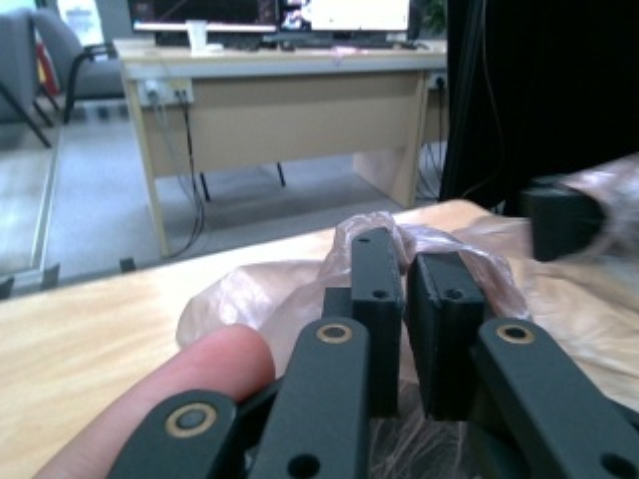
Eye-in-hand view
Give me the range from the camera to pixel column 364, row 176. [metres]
2.512
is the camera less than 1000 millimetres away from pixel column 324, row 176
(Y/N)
N
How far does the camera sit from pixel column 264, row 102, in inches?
64.8
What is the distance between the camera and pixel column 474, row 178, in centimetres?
160.2
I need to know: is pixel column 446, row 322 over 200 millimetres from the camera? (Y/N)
N
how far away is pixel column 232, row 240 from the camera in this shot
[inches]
74.9
